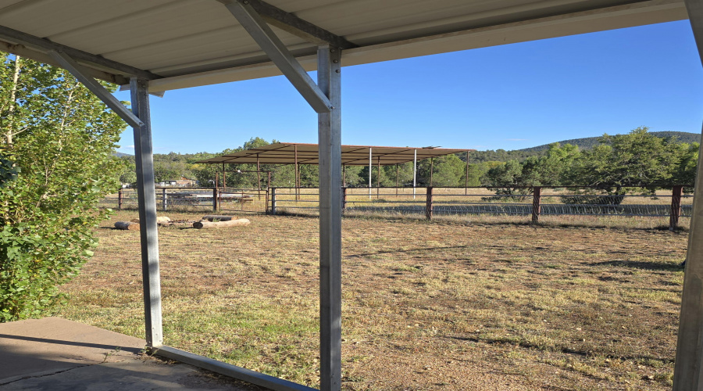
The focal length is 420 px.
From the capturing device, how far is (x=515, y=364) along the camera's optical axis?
2988 mm

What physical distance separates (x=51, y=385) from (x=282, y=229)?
8.72 metres

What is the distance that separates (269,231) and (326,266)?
29.5 feet

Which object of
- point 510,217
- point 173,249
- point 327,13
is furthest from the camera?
point 510,217

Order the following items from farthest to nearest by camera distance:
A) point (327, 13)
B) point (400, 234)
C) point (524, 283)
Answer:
1. point (400, 234)
2. point (524, 283)
3. point (327, 13)

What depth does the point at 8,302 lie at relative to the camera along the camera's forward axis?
141 inches

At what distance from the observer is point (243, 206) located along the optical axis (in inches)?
752

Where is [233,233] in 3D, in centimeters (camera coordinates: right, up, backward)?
(-296, -95, -1059)

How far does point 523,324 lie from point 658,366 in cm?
110

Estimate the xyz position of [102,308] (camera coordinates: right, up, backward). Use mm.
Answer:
(-2627, -1192, -4445)

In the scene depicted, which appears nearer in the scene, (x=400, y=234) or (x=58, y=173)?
(x=58, y=173)

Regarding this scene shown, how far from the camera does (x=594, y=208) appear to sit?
17.0m

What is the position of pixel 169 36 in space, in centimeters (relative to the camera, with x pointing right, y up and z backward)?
(-103, 89, -237)

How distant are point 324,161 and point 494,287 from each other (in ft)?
12.7

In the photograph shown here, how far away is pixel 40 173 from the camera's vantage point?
349 cm

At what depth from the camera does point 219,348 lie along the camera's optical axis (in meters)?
3.40

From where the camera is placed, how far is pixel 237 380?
2.64 metres

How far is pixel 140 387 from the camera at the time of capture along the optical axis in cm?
250

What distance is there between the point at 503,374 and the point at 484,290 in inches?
91.6

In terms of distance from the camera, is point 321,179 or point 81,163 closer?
point 321,179

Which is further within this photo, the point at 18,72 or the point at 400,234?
the point at 400,234

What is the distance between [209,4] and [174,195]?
1963cm

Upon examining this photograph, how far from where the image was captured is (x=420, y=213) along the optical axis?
45.4ft
